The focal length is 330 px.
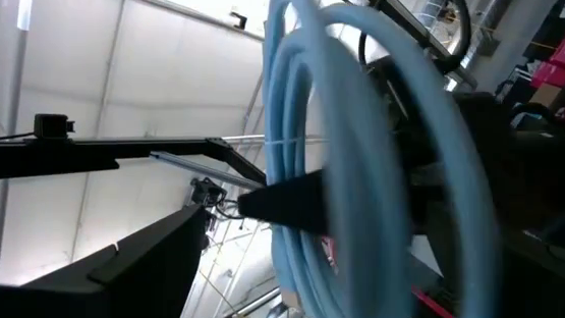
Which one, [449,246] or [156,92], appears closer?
[449,246]

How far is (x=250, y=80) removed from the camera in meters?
2.958

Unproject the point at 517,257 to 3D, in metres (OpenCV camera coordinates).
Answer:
(0.050, 0.021, 0.069)

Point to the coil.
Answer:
(362,157)

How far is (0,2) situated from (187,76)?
44.78 inches

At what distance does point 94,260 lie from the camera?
0.066 meters

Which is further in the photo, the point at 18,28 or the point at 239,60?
the point at 239,60

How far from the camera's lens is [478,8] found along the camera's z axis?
4.450 m

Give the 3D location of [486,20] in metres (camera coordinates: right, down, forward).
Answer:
(2.779, -1.883, 4.450)

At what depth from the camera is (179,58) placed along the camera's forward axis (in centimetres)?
241.0

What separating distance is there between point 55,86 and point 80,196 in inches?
37.70

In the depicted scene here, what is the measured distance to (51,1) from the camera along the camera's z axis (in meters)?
1.756

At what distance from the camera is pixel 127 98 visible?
7.557 feet

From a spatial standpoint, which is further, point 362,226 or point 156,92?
point 156,92

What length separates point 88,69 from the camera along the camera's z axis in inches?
80.45

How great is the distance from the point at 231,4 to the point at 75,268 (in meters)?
2.703

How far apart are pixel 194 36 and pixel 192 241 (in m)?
2.560

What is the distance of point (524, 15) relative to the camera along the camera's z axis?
4141mm
